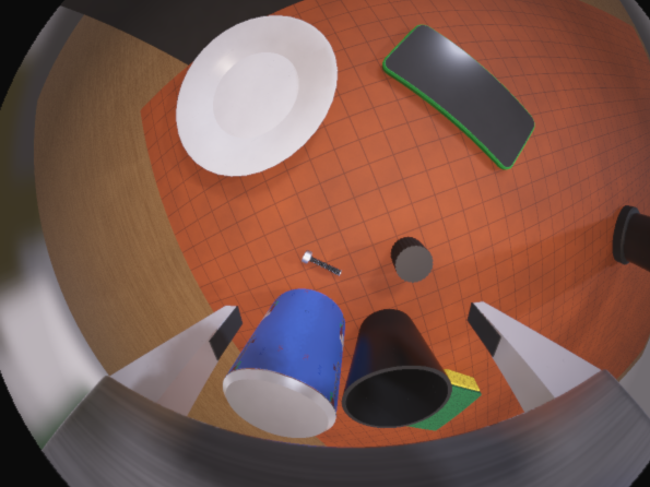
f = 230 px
Q1. do i go right to grab the cup @ column 394, row 388?
(1) Yes (2) No
A1. 1

Q2. do i go right to grab the sponge @ column 456, row 403?
(1) Yes (2) No
A2. 1

Q3. do i go right to grab the can @ column 291, row 367?
(1) Yes (2) No
A3. 2

Q4. do i go right to grab the point at column 528, row 118?
(1) No (2) Yes
A4. 2

Q5. do i go right to grab the bolt @ column 320, row 262?
(1) No (2) Yes
A5. 1

Q6. do i go right to grab the plate @ column 256, row 95?
(1) No (2) Yes
A6. 1

Q7. Where does the phone @ column 461, row 93 sit, left or right, with respect to the gripper?
(1) left (2) right
A7. 2

Q8. Do the fingers need to come up or go down in the wrist cam's view to aim at the plate @ column 256, row 95?
(1) down (2) up
A8. 2

